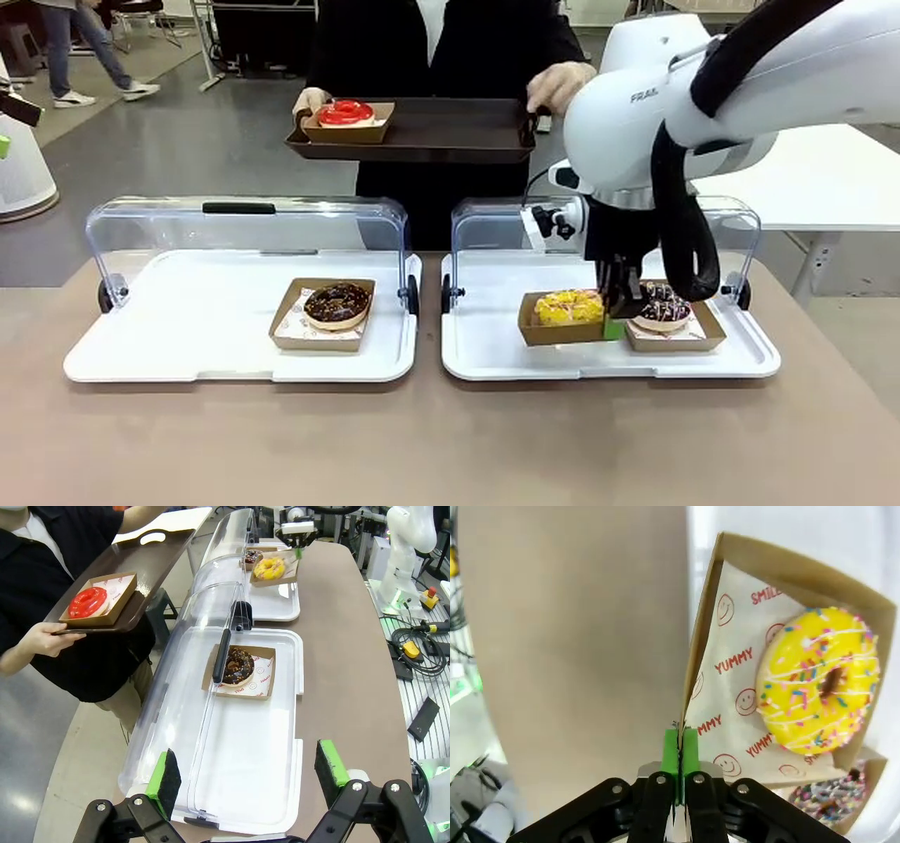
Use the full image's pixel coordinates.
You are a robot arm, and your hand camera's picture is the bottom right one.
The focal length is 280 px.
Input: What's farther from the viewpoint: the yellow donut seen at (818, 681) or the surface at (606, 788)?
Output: yellow donut seen at (818, 681)
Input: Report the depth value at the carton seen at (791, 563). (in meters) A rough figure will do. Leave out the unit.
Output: 0.14
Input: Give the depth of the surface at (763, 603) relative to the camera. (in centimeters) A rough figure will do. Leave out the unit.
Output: 15
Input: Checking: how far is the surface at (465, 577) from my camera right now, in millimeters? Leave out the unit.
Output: 234
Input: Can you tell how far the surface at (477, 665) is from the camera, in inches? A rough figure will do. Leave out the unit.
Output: 11
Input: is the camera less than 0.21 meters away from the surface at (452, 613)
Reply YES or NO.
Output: NO
